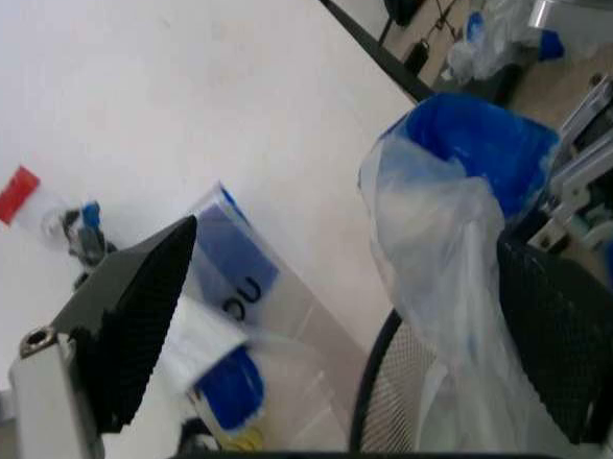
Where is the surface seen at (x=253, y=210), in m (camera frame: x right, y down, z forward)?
(-0.077, -0.020, 0.493)

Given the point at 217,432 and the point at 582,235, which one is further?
the point at 217,432

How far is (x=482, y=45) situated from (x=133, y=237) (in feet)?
3.186

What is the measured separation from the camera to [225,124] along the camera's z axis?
50.6cm

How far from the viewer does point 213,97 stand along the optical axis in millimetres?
508

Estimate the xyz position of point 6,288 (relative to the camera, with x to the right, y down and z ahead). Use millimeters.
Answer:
(-321, 47, 357)

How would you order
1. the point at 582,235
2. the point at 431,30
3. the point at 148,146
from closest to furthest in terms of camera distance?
the point at 582,235 < the point at 148,146 < the point at 431,30

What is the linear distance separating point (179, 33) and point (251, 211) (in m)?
0.232

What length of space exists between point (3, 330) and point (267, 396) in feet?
0.928

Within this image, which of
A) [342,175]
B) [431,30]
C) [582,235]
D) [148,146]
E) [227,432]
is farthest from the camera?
[431,30]

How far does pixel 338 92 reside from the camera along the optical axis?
2.015 ft

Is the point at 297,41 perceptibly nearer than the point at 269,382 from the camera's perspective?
No

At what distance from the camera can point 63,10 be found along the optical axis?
446 mm

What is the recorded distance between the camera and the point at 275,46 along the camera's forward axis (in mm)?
577

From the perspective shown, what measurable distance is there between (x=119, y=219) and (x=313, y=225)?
268 millimetres

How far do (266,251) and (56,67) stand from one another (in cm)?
32.3

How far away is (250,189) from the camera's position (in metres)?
0.499

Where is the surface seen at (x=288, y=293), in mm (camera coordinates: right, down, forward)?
(-23, 65, 452)

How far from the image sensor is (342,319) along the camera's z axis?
510mm

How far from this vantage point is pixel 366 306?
0.532 m

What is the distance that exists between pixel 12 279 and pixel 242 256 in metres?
0.248

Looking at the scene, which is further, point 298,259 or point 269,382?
point 298,259

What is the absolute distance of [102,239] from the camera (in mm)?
363
